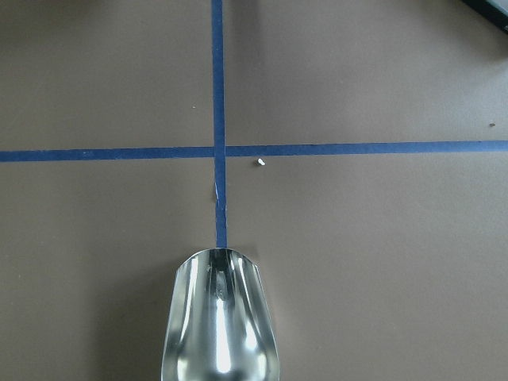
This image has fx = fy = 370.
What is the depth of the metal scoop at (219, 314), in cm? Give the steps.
Real size: about 8.5 cm
Endpoints: (169, 314), (268, 314)
Apparent size = 268 - 169 = 99 px
Depth = focal length * real size / apparent size = 370 * 8.5 / 99 = 31.8 cm
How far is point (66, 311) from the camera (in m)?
0.333
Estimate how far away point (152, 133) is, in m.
0.336
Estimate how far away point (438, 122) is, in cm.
34.4
